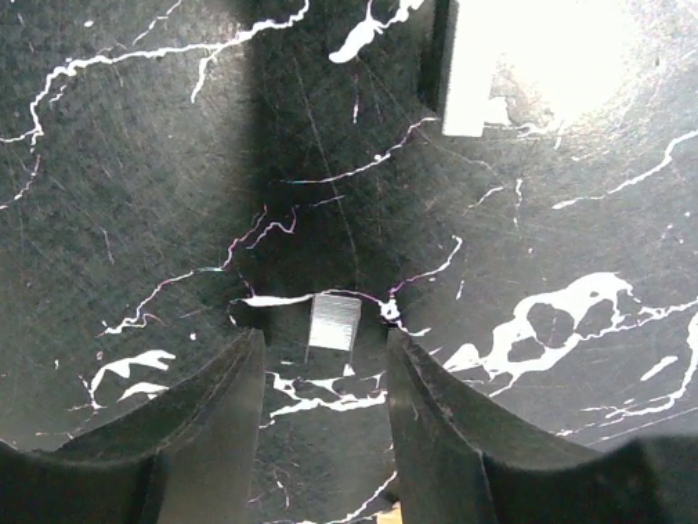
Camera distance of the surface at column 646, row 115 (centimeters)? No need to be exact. 11 centimeters
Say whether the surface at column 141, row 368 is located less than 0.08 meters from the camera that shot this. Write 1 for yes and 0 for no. 0
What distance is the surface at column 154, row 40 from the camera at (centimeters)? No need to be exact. 11 centimeters
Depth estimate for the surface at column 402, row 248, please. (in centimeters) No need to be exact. 14 centimeters
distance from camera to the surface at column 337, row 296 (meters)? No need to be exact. 0.14 meters
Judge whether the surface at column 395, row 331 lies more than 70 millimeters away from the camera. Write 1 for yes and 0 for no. 1
